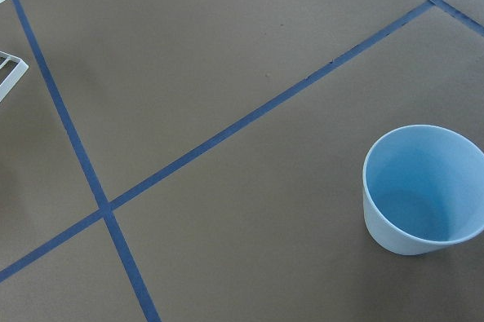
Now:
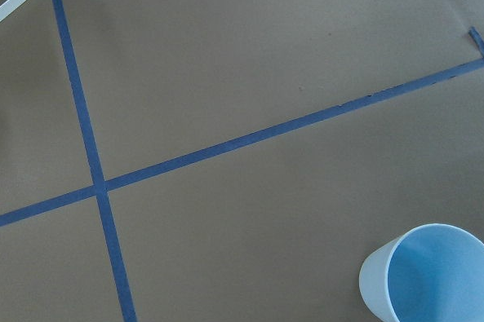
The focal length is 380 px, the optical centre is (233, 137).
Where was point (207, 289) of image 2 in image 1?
[222, 273]
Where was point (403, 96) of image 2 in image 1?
[363, 53]
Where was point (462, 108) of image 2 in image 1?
[421, 46]
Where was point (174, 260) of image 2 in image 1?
[184, 255]
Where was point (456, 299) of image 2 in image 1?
[459, 203]
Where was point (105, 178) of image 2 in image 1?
[109, 200]
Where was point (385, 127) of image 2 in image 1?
[353, 83]
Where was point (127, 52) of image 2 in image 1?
[110, 92]
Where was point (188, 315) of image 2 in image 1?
[208, 303]
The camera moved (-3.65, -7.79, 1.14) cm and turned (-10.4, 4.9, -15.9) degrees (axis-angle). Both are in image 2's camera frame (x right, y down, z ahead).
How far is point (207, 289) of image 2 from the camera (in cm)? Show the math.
Same point in image 1: (222, 273)
Lens distortion: small
With the camera's turn undone = (222, 273) rotated by (10.4, -4.9, 15.9) degrees = (165, 189)
Shift in y = 189 - 289 = -100 px
Pixels from centre = 189 - 137 = 52 px
Depth = (focal length * move down - pixels from centre * move ahead) / shift = (380 * (-7.79) - 52 * 1.14) / (-100) = (-2960.2 - 59.28) / (-100) = -3019.48 / (-100) = 30.2 cm
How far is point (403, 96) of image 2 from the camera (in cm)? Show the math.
Same point in image 1: (363, 53)
Lens distortion: small
With the camera's turn undone = (363, 53) rotated by (10.4, -4.9, 15.9) degrees = (361, 18)
Shift in y = 18 - 96 = -78 px
Pixels from centre = 18 - 137 = -119 px
Depth = (focal length * move down - pixels from centre * move ahead) / shift = (380 * (-7.79) - (-119) * 1.14) / (-78) = (-2960.2 - (-135.66)) / (-78) = -2824.54 / (-78) = 36.2 cm
